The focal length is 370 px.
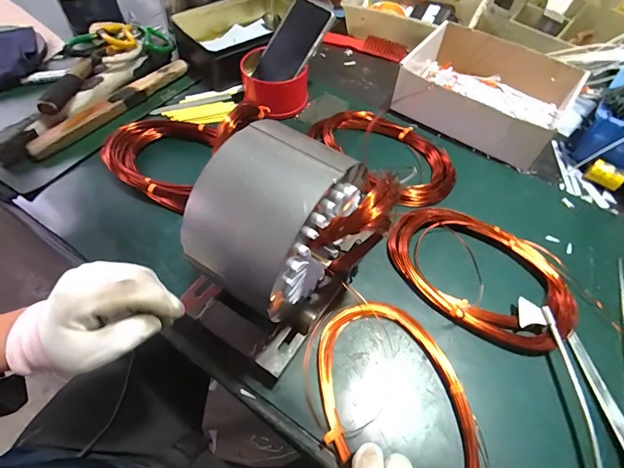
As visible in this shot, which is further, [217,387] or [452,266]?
[217,387]

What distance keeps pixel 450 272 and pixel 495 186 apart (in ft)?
0.575

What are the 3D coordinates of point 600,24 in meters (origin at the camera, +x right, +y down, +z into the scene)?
(0.510, -0.369, 0.654)

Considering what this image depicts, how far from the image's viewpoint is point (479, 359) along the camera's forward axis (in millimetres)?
398

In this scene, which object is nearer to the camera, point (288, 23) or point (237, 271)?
point (237, 271)

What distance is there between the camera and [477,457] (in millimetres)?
347

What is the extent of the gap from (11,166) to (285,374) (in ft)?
1.565

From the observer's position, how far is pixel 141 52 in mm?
618

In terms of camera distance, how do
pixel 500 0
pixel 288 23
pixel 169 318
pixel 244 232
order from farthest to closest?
pixel 500 0, pixel 288 23, pixel 169 318, pixel 244 232

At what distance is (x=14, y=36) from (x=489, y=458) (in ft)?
3.152

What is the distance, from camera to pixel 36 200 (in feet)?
1.634

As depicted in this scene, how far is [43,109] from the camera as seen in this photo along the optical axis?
1.712ft

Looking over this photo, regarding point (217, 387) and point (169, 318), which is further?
point (217, 387)

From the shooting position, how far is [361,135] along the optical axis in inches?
23.59

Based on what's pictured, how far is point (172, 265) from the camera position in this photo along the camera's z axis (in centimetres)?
45.3

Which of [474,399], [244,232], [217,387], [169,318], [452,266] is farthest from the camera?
[217,387]

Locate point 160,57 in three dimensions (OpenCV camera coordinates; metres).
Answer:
(-0.262, -0.305, 0.641)

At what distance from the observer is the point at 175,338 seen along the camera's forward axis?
15.75 inches

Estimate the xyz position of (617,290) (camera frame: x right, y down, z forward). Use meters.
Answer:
(0.367, 0.067, 0.444)

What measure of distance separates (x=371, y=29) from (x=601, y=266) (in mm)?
588

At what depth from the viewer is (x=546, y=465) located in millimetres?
342

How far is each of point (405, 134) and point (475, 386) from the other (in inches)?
14.57

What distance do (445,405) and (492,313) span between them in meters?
0.119
